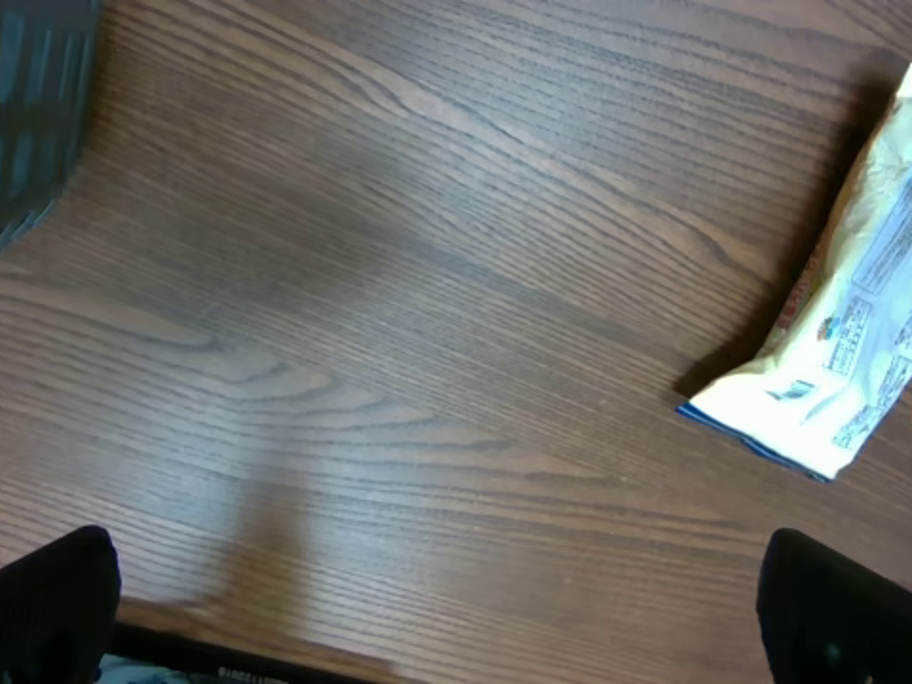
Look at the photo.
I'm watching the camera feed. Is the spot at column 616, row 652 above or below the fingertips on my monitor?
In the 2D image, the spot at column 616, row 652 is below the fingertips.
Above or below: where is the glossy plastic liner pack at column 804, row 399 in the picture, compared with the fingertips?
In the picture, the glossy plastic liner pack at column 804, row 399 is above the fingertips.
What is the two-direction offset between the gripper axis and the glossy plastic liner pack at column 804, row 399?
It's 0.22 metres right and 0.12 metres down.
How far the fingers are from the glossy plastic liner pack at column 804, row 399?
Looks like 0.35 metres.
